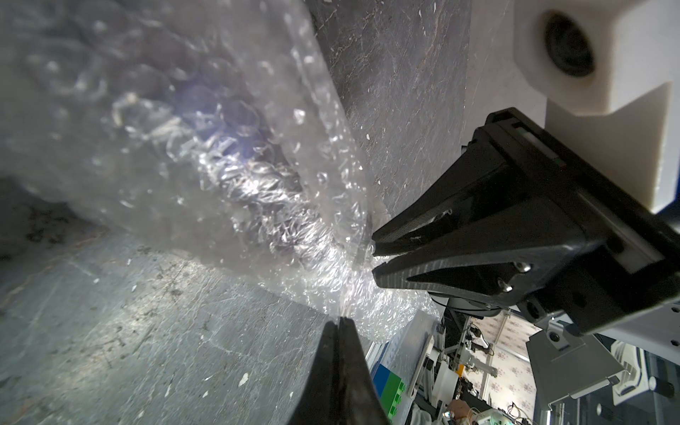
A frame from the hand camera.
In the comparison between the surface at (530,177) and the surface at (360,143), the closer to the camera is the surface at (530,177).
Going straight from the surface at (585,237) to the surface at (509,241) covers 2 cm.
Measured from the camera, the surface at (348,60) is 18 cm away.
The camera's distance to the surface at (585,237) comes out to 8 cm.
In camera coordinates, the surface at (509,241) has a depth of 9 cm.
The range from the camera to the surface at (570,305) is 10 cm.
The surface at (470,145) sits 12 cm from the camera.
